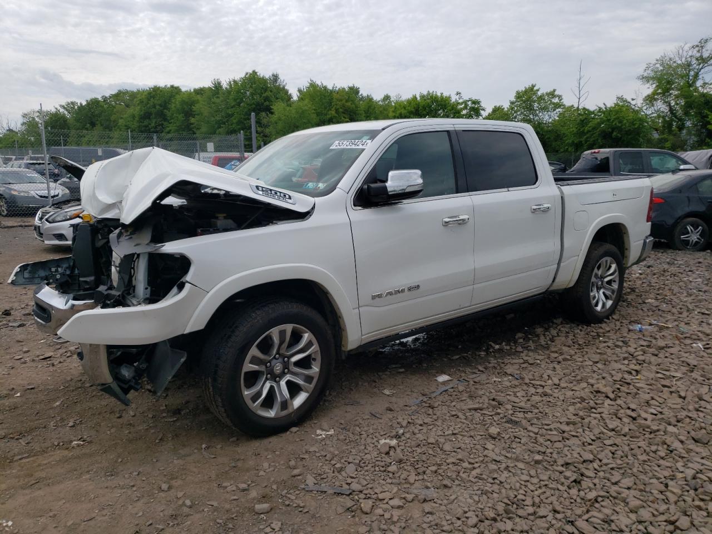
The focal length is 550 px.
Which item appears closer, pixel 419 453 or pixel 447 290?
pixel 419 453

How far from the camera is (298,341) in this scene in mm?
3408

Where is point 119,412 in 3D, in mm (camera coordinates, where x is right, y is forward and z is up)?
(-1646, 3801, -1014)

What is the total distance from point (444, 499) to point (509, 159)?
2914mm

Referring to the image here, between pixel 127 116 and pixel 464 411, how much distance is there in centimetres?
8445

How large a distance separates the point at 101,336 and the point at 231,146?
15722 millimetres

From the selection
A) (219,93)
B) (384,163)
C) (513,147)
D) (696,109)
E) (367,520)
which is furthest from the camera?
(219,93)

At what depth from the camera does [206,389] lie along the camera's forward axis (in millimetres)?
3146

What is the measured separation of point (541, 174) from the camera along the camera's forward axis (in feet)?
15.8

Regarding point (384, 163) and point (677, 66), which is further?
point (677, 66)

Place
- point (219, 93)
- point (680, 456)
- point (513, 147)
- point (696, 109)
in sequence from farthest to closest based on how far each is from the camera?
1. point (219, 93)
2. point (696, 109)
3. point (513, 147)
4. point (680, 456)

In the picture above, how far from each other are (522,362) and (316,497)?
2379 millimetres

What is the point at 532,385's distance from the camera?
4.10m

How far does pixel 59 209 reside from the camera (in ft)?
34.0

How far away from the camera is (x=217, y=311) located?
3.33m

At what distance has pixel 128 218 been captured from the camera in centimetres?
295

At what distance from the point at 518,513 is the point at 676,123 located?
44.2 metres

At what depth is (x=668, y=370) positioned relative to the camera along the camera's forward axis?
4.34 metres

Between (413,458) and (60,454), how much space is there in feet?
6.93

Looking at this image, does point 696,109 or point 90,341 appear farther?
point 696,109

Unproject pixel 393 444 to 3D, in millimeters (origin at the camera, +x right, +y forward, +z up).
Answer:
(226, 3275, -1064)

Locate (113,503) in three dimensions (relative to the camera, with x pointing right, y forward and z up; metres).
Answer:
(-1.24, 2.79, -1.21)

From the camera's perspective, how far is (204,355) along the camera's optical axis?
3.14 m
